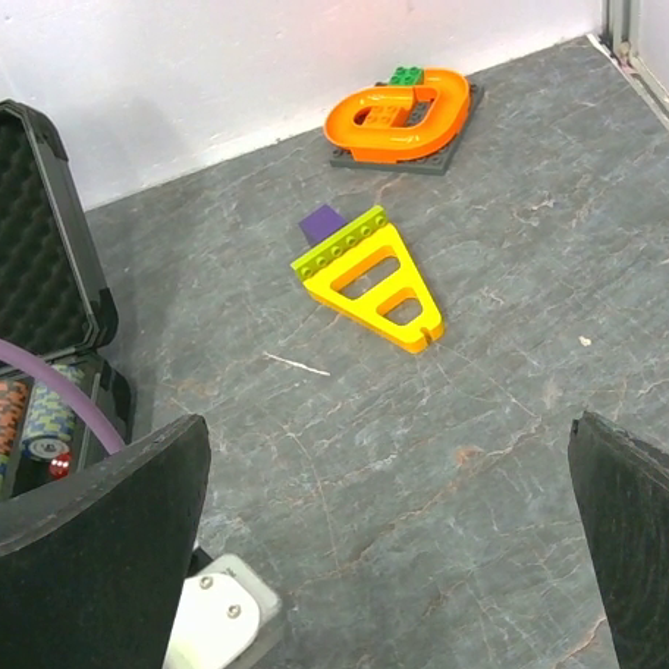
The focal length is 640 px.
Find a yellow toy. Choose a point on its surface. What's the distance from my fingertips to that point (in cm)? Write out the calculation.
Where the fingertips would meet: at (387, 425), depth ≈ 15.0 cm
Yellow toy: at (339, 260), depth ≈ 55.8 cm
Forward = object depth − fingertip depth = 55.8 − 15.0 = 40.8 cm
Right of the fingertips ≈ -4.6 cm
Down from the fingertips ≈ -9.9 cm
Distance = √(forward² + right² + down²) = √(40.8² + (-4.6)² + (-9.9)²) = 42.2 cm
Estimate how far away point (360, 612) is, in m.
0.403
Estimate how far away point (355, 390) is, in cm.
49.8
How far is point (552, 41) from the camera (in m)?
0.687
